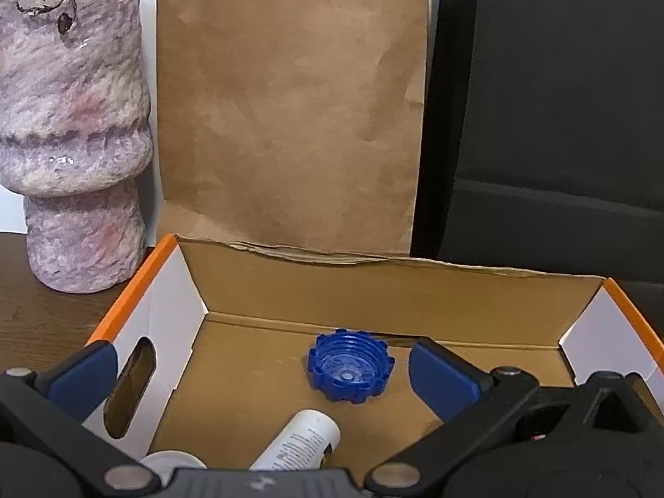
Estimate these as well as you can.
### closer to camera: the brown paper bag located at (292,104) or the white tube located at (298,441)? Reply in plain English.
The white tube is closest.

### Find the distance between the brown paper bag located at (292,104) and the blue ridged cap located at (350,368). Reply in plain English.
That's roughly 18.2cm.

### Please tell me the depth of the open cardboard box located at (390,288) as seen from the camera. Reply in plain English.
Approximately 30.4cm.

